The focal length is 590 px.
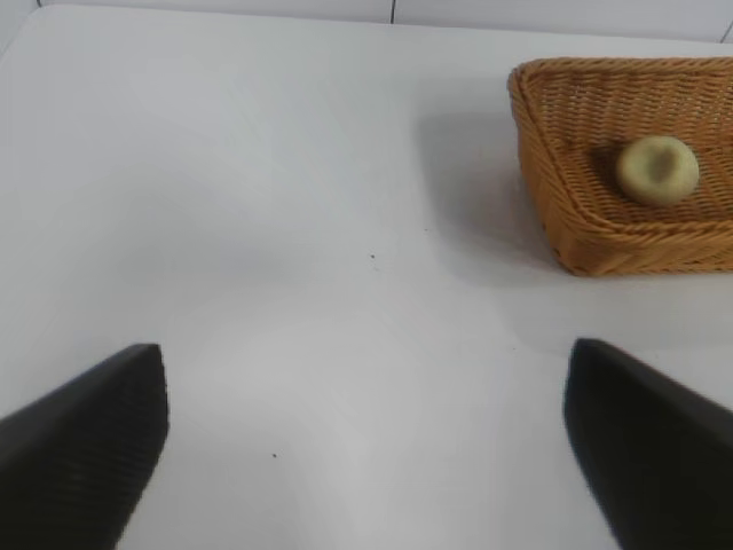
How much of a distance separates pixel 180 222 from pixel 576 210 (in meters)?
0.293

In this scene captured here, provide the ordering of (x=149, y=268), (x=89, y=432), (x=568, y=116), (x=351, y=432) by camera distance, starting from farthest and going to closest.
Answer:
(x=568, y=116), (x=149, y=268), (x=351, y=432), (x=89, y=432)

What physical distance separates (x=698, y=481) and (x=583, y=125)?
0.479 metres

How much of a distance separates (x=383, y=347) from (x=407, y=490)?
96mm

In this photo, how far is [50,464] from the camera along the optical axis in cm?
8.2

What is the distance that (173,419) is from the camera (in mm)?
370

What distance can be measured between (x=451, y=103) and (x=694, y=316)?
0.946 ft

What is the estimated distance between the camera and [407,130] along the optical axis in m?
0.553

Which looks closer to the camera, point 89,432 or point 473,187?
point 89,432

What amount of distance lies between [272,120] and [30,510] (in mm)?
497

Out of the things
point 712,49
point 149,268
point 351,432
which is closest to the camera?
point 351,432

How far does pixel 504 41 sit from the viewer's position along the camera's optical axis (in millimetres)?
654

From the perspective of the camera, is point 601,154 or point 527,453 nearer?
point 527,453

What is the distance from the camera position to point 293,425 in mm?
372

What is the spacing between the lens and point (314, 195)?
1.616 ft

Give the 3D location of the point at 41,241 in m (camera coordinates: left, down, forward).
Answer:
(0.247, -0.014, 0.443)

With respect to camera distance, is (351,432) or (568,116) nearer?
(351,432)

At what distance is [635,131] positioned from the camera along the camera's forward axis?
525 millimetres

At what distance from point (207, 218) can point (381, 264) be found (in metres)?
0.143

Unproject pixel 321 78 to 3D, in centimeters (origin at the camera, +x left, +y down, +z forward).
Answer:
(5.2, -18.0, 58.9)

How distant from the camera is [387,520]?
1.126 feet

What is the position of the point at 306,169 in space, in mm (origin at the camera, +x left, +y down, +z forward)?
(58, -78, 511)

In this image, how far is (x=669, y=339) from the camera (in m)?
0.431
